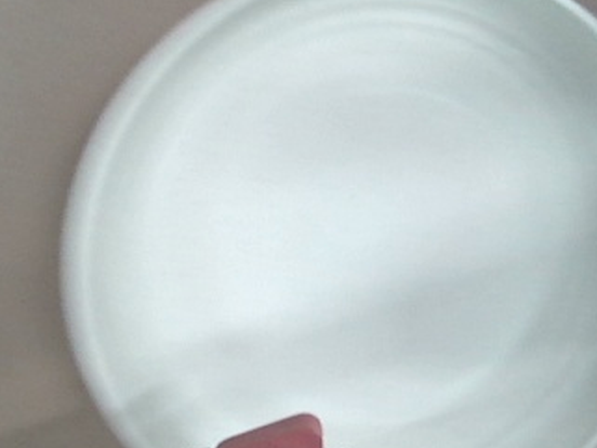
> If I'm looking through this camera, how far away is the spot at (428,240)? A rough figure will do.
The camera is 10 inches from the spot at (428,240).
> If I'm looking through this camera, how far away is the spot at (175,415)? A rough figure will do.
The camera is 10 inches from the spot at (175,415).
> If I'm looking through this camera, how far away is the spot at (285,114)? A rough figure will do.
The camera is 9 inches from the spot at (285,114).
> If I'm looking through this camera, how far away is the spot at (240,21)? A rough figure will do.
The camera is 8 inches from the spot at (240,21).
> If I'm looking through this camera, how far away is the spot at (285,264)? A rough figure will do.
The camera is 10 inches from the spot at (285,264).
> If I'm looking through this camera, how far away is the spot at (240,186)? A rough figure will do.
The camera is 9 inches from the spot at (240,186).
